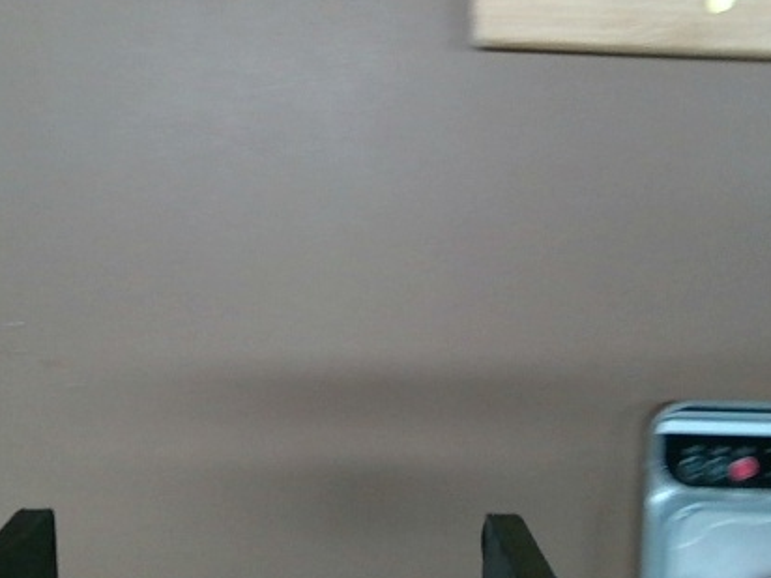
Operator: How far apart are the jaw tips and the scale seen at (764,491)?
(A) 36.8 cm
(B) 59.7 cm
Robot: A
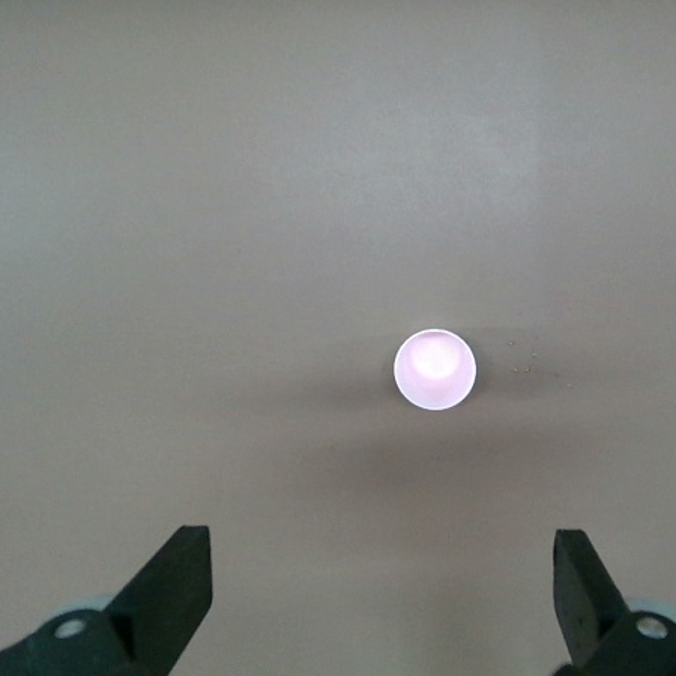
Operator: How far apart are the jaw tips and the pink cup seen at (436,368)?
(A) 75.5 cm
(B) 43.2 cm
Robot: B
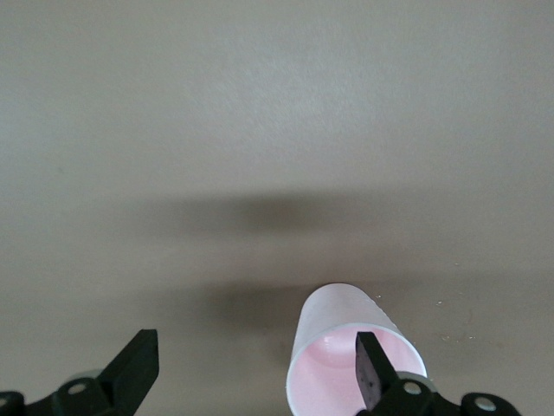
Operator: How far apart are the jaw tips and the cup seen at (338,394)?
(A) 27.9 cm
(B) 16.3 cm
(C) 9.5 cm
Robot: C
